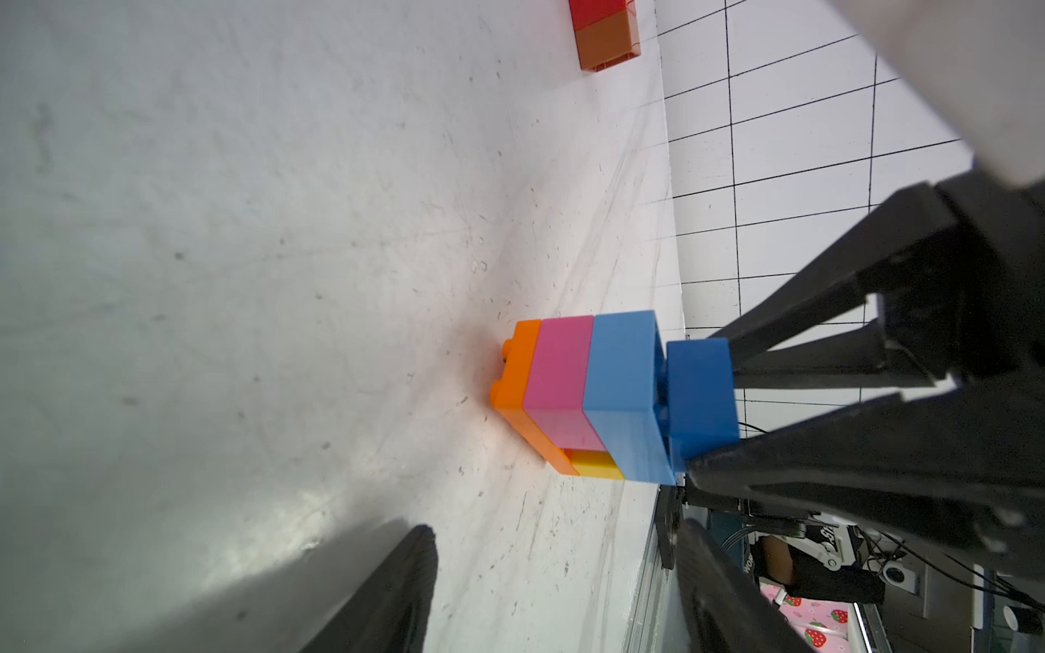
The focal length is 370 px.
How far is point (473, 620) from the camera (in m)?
0.112
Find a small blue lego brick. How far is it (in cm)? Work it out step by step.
Position in the image: (702, 398)
Edges: (668, 407), (735, 402)
Size in pixels = sqrt((735 - 668)^2 + (407 - 402)^2) = 67 px
True size ≈ 1.9 cm
Distance from the camera = focal length * true size / size in pixels = 370 * 1.9 / 67 = 10.5 cm
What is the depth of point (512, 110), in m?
0.147
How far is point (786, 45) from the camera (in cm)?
50.1
